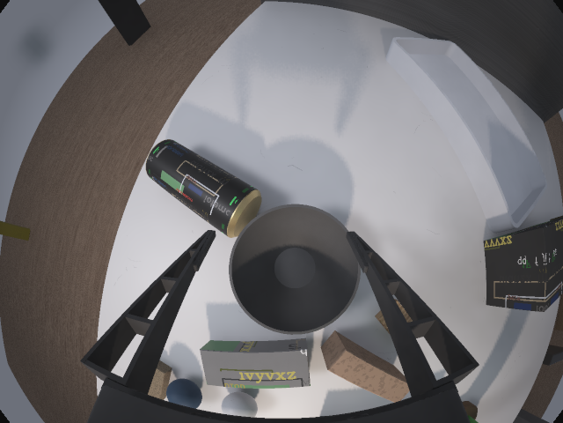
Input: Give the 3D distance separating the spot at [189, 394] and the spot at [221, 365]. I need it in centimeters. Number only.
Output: 6.3
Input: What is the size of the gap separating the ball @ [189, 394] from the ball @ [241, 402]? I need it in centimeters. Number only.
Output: 2.5
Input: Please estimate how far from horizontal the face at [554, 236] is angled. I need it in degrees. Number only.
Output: 0
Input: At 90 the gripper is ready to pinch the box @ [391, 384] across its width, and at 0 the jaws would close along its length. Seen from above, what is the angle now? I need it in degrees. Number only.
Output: 36
